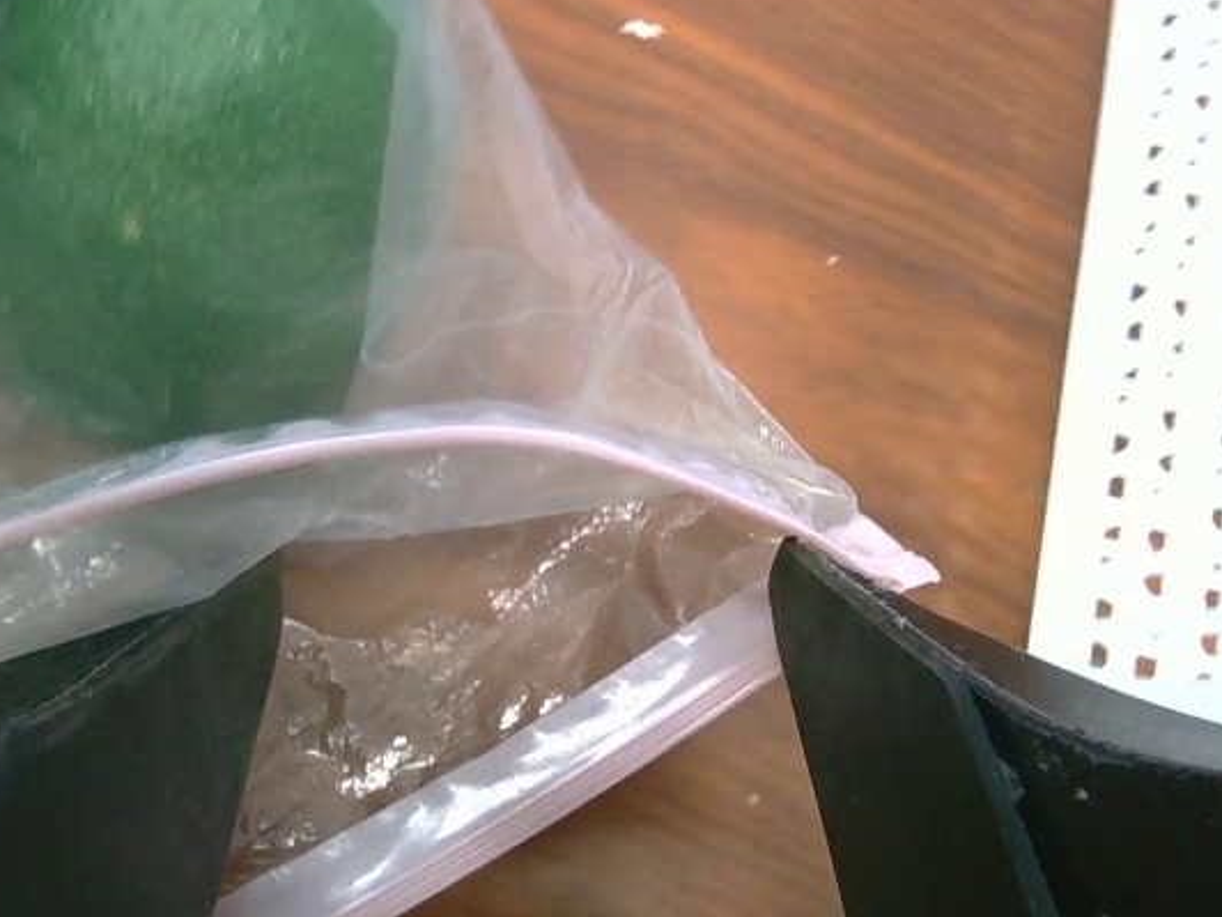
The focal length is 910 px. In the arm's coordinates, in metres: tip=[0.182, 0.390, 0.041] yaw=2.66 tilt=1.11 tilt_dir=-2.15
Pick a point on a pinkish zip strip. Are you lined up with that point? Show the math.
Pinkish zip strip: at (354, 444)
Going straight down, the gripper lands at: (501, 578)
Gap right in the image ≈ -0.029 m
Gap up in the image ≈ 0.022 m
Image right, in the arm's axes = (cos(yaw), sin(yaw)) = (cos(2.66), sin(2.66)) = (-0.886, 0.463)
Image up, in the arm's axes = (-sin(yaw), cos(yaw)) = (-0.463, -0.886)
Move = gap right × image right + gap up × image up = -0.029 × (-0.886, 0.463) + 0.022 × (-0.463, -0.886) = (0.016, -0.033) m
Target = tip + move = (0.182, 0.390) + (0.016, -0.033) = (0.198, 0.357) m
Length of the move = √(0.016² + (-0.033)²) = 0.037 m
Lined up (within 0.02 m)? 0.037 ≥ 0.02, so no
